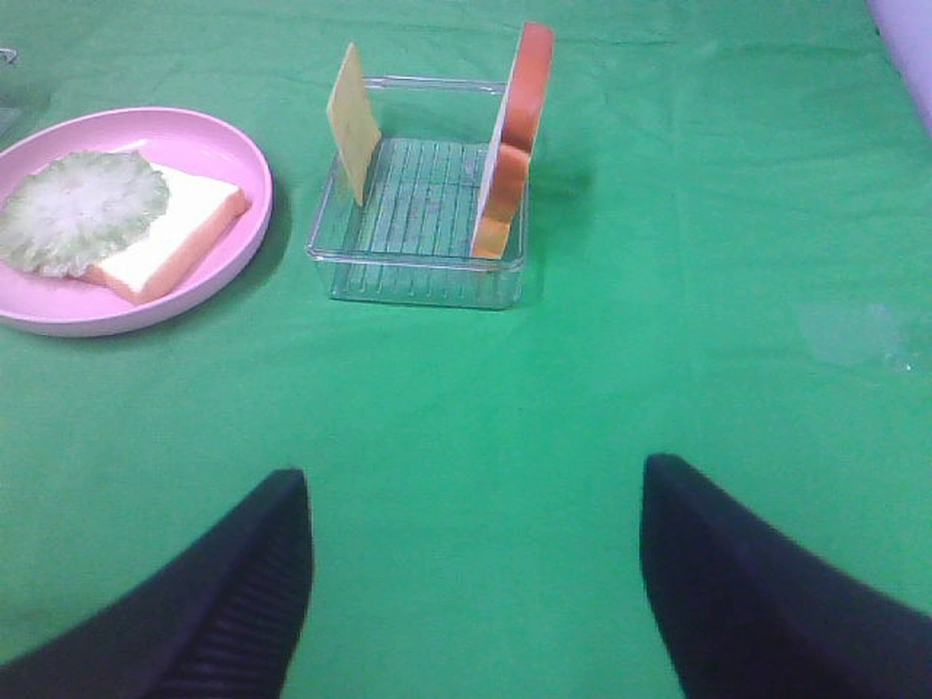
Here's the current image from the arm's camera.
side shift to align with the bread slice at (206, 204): left by 7 in
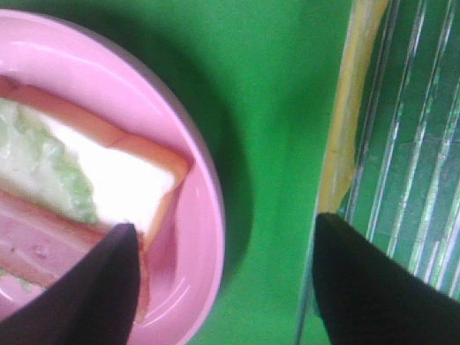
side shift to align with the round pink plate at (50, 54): left by 3 in
